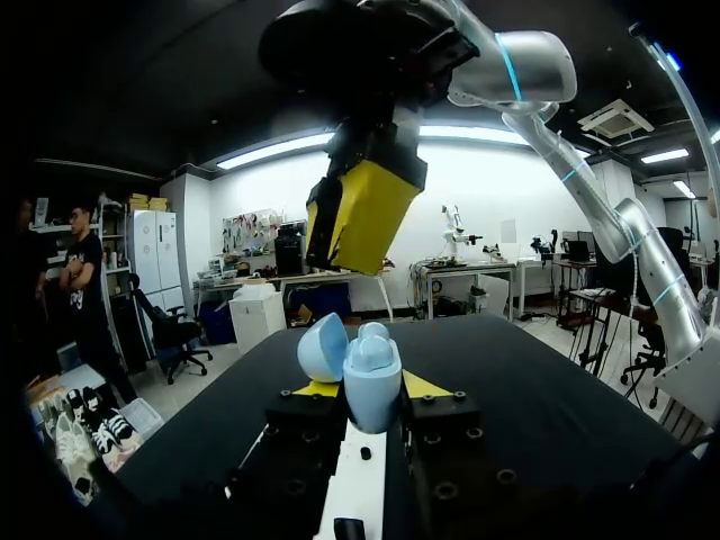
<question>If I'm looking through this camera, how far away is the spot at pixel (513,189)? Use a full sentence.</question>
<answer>From the viewpoint of this photo, the spot at pixel (513,189) is 2.84 metres away.</answer>
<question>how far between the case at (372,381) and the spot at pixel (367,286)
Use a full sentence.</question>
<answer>The straight-line distance between the case at (372,381) and the spot at pixel (367,286) is 3.05 metres.</answer>
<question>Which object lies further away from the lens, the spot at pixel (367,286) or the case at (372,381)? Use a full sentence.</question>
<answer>Of the two, the spot at pixel (367,286) and the case at (372,381), the farther is the spot at pixel (367,286).</answer>
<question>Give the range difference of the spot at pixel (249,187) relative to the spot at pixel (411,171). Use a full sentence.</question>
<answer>Taking the spot at pixel (411,171) as the reference, the spot at pixel (249,187) is farther away by 3.01 metres.</answer>
